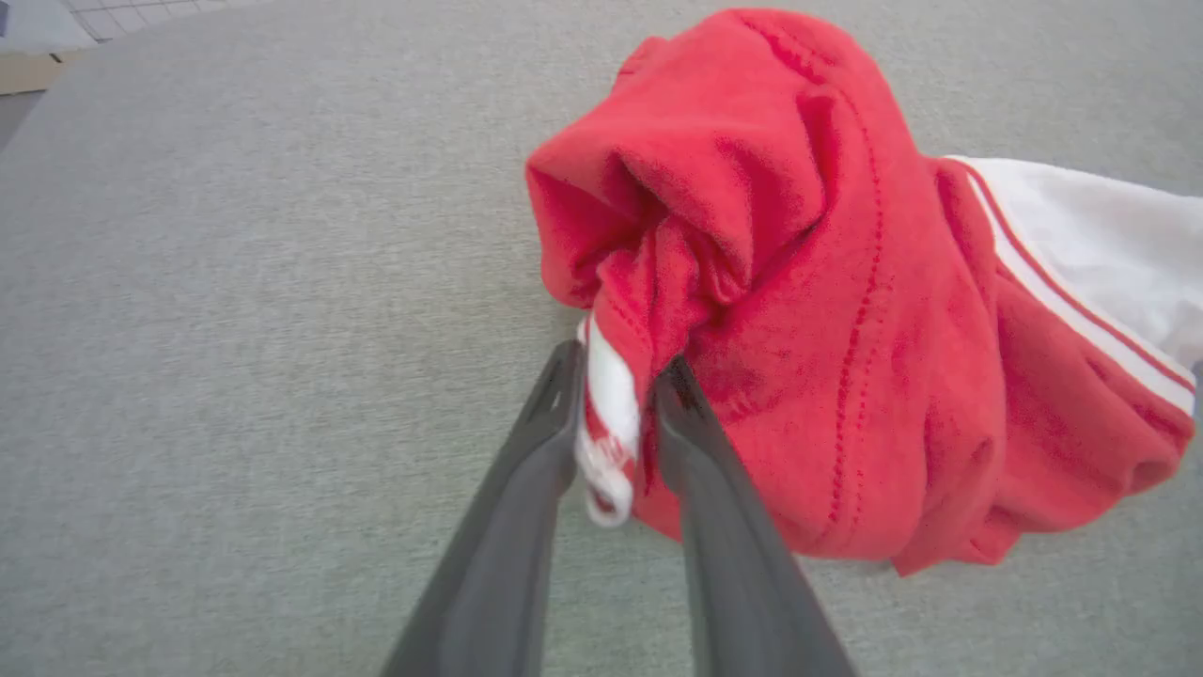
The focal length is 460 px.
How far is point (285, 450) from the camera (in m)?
0.152
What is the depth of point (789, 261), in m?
0.098
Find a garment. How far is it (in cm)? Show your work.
Pixel: (929, 311)
Edge pixels: (819, 555), (891, 97)
Span in pixels = sqrt((891 - 819)^2 + (555 - 97)^2) = 464 px
True span: about 10.6 cm
Depth = focal length * true span / span in pixels = 460 * 10.6 / 464 = 10.5 cm
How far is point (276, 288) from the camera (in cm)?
17.6
